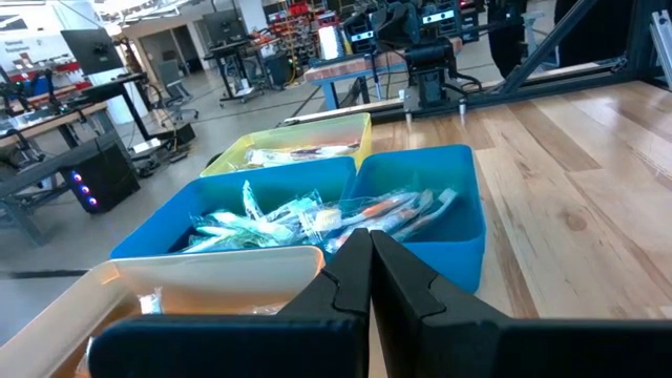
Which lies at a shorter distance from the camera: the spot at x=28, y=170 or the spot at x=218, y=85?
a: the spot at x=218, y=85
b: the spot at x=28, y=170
b
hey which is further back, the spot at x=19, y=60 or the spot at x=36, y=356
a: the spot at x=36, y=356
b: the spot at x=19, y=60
b
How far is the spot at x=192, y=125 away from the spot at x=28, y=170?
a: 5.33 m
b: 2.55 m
b
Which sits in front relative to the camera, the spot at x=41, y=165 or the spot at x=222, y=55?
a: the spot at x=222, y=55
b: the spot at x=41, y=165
b
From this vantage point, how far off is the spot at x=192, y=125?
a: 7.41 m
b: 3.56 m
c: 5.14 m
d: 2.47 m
c
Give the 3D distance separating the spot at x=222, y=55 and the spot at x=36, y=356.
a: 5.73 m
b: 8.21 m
a
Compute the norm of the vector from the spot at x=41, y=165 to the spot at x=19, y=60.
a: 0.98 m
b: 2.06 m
b
